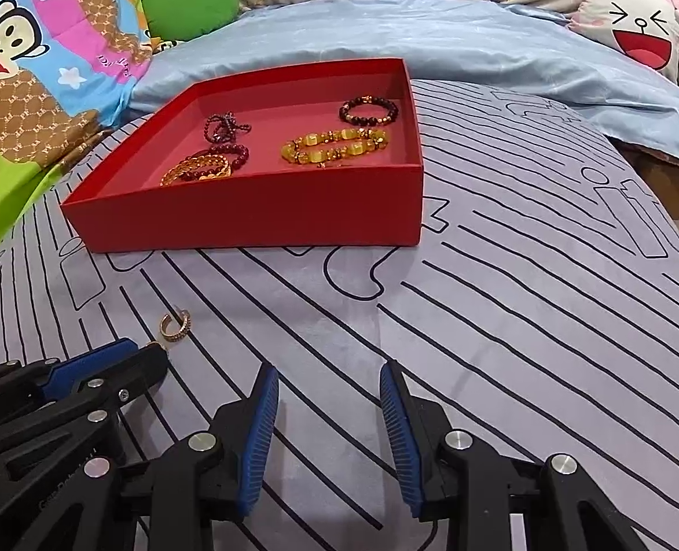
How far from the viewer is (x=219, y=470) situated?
6.9cm

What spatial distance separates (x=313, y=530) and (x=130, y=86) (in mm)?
695

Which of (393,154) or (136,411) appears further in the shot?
(393,154)

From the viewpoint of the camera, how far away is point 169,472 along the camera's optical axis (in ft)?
0.21

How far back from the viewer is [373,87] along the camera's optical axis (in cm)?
34.2

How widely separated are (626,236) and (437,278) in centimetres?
14.3

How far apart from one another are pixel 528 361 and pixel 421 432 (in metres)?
0.08

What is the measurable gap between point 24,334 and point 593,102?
2.408ft

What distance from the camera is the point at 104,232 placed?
209mm

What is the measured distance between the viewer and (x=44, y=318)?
19.1 centimetres

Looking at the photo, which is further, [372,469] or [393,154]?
[393,154]

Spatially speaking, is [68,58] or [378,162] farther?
[68,58]

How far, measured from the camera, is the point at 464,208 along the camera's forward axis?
21.2 cm

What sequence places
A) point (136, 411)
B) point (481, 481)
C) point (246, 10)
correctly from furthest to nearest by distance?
point (246, 10) > point (136, 411) > point (481, 481)

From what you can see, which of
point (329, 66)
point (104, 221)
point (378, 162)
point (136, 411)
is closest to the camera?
point (136, 411)

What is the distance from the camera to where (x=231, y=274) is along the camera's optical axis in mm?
196

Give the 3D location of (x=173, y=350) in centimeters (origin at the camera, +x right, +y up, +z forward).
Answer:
(-8.4, -3.8, 16.6)

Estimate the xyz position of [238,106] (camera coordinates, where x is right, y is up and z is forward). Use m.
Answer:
(-0.115, 0.197, 0.370)

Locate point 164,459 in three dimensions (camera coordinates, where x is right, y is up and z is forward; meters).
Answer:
(-0.040, -0.042, 0.067)

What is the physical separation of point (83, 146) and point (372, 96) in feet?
1.47

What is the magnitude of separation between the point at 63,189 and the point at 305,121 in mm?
308

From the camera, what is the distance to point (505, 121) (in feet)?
0.99

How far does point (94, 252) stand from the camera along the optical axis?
8.94 inches
